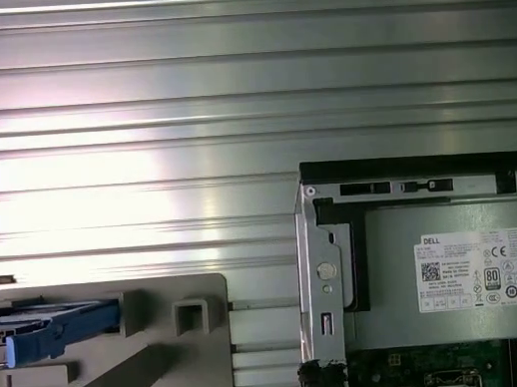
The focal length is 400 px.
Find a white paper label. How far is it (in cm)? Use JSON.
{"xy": [499, 266], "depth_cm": 21.7}
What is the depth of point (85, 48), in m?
0.380
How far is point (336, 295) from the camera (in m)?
0.201
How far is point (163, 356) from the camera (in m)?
0.361
